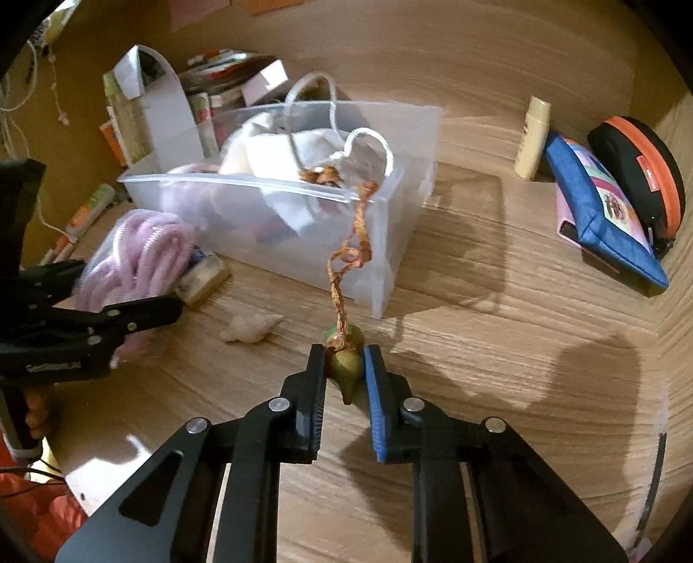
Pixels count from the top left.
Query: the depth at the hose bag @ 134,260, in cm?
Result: 14.5 centimeters.
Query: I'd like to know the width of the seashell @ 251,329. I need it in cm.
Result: 1.6 centimeters.
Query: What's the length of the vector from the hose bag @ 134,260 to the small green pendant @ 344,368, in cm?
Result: 16.0 centimeters.
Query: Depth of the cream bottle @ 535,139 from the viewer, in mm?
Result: 198 millimeters.
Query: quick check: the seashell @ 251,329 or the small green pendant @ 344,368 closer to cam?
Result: The small green pendant.
